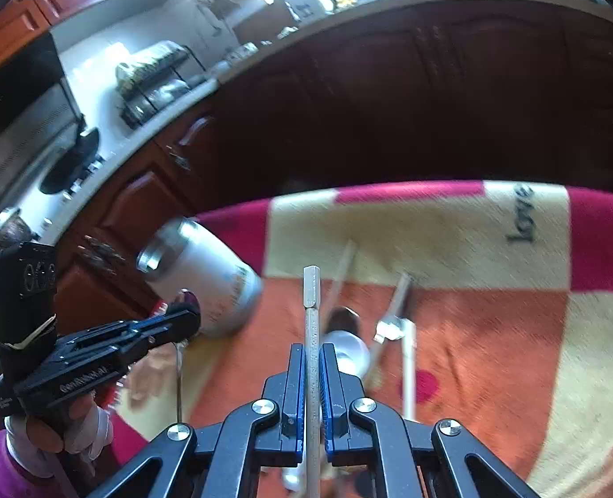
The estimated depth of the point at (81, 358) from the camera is 10.3 centimetres.
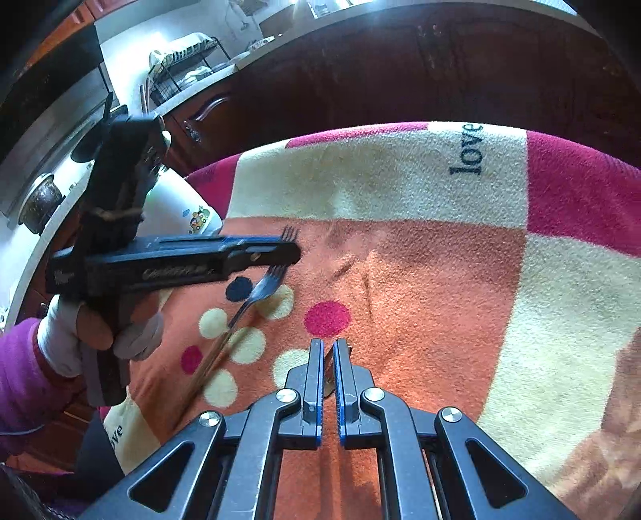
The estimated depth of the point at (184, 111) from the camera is 66.9 centimetres.
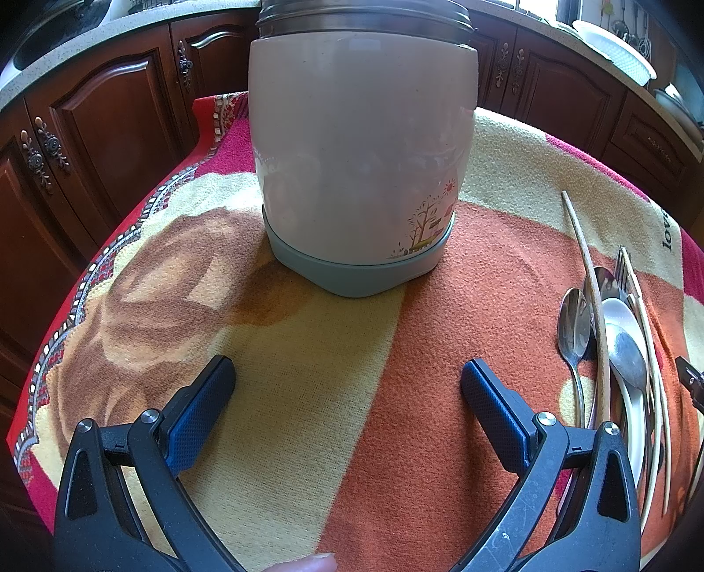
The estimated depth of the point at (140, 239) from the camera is 16.6 centimetres.
